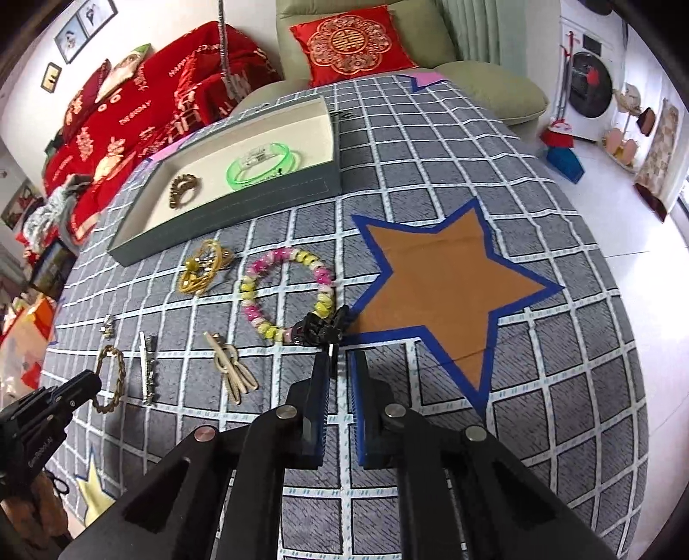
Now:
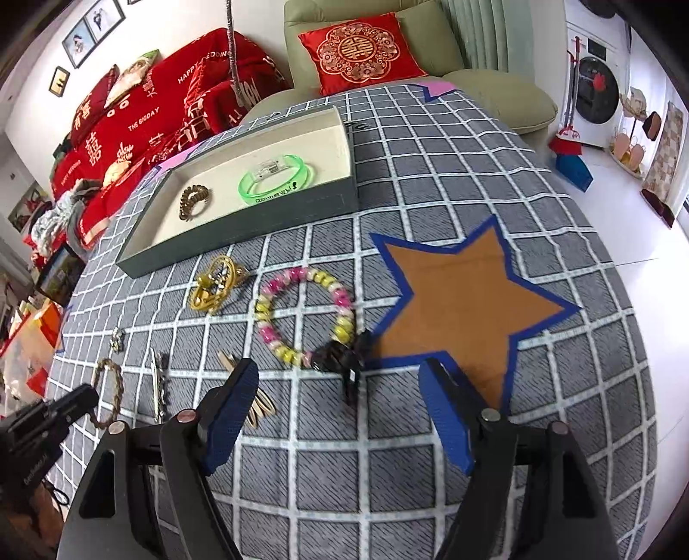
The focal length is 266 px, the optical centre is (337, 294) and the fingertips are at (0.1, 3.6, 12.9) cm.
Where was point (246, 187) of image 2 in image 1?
[233, 175]
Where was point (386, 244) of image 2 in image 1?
[367, 225]
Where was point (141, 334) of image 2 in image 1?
[132, 319]
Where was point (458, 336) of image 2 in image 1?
[437, 312]
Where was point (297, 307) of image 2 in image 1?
[280, 286]
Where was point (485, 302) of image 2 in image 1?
[464, 279]
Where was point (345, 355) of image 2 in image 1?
[324, 329]
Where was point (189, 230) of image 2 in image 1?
[177, 216]
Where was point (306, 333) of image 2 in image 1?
[288, 310]
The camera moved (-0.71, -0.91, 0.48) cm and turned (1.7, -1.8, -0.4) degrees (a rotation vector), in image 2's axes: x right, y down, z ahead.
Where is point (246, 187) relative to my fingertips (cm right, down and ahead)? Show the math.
In image 1: (233, 175)
Lens distortion: too large to triangulate
Estimated depth ≈ 26.4 cm
Right of the camera ≈ -10.0 cm
Down from the camera ≈ -11.8 cm
Offset = (right, down, depth) - fingertips = (-10.0, -11.8, 26.4) - (0.1, 3.6, 12.9) = (-10.1, -15.4, 13.5) cm
If I closed now, would that point be between the fingertips? no
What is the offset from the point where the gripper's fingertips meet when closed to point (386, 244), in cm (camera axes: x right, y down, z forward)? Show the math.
In image 1: (367, 225)
Lens distortion: small
Corrected for the turn = (367, 225) rotated by (-1.7, 1.8, 0.4) degrees = (376, 233)
Parallax in y = 233 - 244 = -11 px
Pixels from centre = 233 - 294 = -61 px
Depth = (focal length * move down - pixels from centre * move ahead) / parallax = (266 * (-0.91) - (-61) * 0.48) / (-11) = (-242.06 - (-29.28)) / (-11) = -212.78 / (-11) = 19.3 cm
Right of the camera = (x - centre x) * depth / focal length = (386 - 337) * 19.3 / 266 = 3.6 cm
Down from the camera = (y - centre y) * depth / focal length = (244 - 294) * 19.3 / 266 = -3.6 cm
Offset = (right, down, depth) - fingertips = (3.6, -3.6, 19.3) - (0.1, 3.6, 12.9) = (3.5, -7.2, 6.4) cm
If I closed now, would that point be between the fingertips? no
